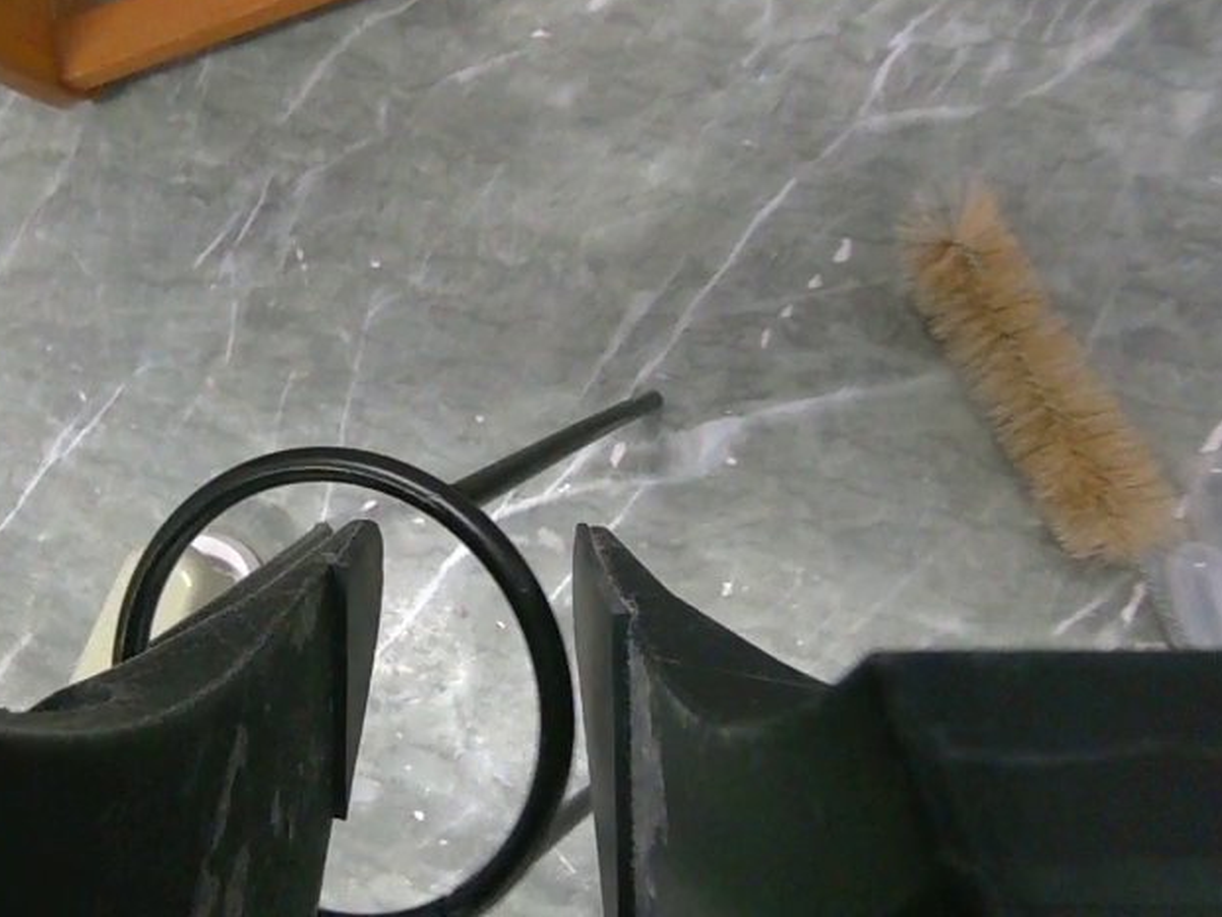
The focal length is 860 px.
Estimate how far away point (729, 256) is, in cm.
23.9
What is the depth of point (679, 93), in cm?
24.2
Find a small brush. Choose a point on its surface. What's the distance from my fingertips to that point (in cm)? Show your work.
Where the fingertips would meet: at (476, 548), depth ≈ 14.9 cm
Small brush: at (1075, 449), depth ≈ 19.8 cm
Ahead = object depth − fingertip depth = 19.8 − 14.9 = 4.9 cm
Right of the fingertips ≈ 13.8 cm
Down from the fingertips ≈ -1.7 cm
Total distance = √(ahead² + right² + down²) = √(4.9² + 13.8² + (-1.7)²) = 14.7 cm
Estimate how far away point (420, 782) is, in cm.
26.7
